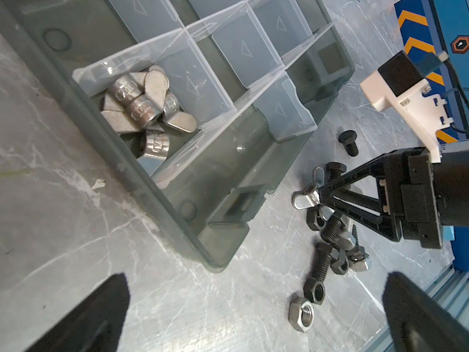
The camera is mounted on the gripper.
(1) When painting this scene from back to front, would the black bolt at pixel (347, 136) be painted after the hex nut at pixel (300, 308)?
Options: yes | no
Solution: no
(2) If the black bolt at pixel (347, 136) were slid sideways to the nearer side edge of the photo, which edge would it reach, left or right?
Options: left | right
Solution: right
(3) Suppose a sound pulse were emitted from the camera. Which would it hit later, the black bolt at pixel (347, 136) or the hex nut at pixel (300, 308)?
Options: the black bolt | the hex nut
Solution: the black bolt
